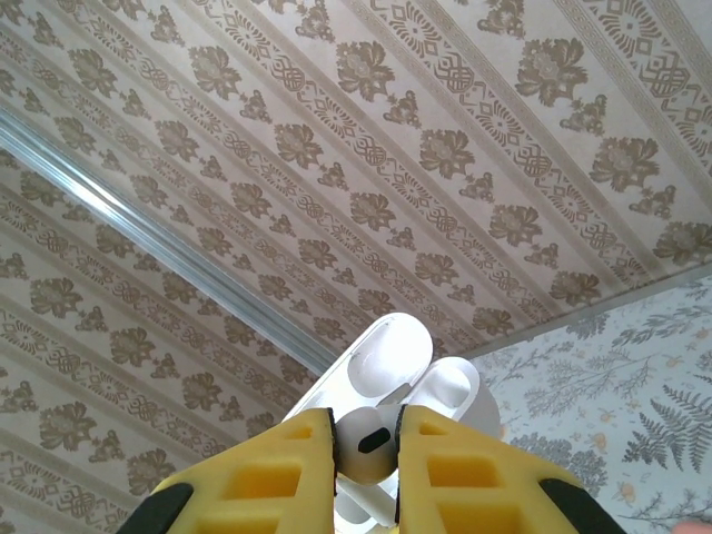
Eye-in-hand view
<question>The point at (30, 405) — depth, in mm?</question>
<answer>589 mm</answer>
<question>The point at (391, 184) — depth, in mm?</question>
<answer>582 mm</answer>
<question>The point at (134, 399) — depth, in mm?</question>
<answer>670 mm</answer>
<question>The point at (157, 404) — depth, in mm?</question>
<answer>689 mm</answer>
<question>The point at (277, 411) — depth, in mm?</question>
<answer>811 mm</answer>
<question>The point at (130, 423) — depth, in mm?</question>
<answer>655 mm</answer>
